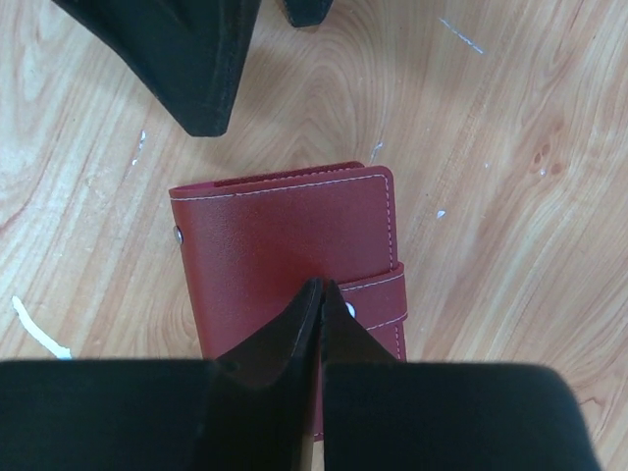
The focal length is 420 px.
lens-to-point at (44, 234) distance:
15.3 cm
measured depth of the point at (402, 102):
16.4 cm
3D distance between the point at (567, 205) and the point at (402, 102):
9.3 cm
